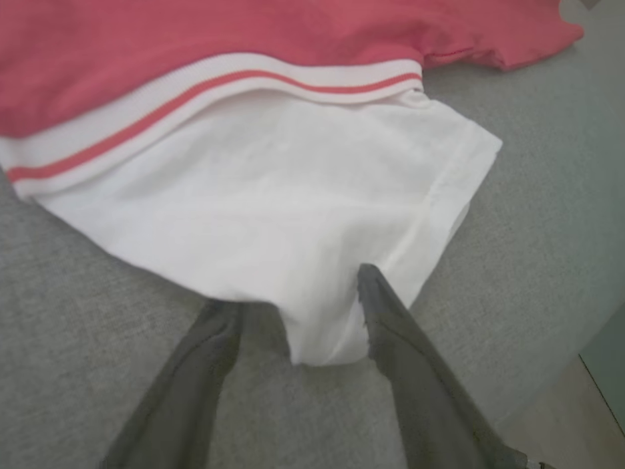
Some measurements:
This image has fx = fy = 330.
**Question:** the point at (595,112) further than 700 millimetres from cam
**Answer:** Nope

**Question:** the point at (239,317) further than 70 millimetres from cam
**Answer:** Yep

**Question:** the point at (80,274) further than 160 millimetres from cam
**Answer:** Nope

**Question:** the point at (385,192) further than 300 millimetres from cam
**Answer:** Nope

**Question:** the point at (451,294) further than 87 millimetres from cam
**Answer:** Yep

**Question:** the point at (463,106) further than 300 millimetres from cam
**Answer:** Nope

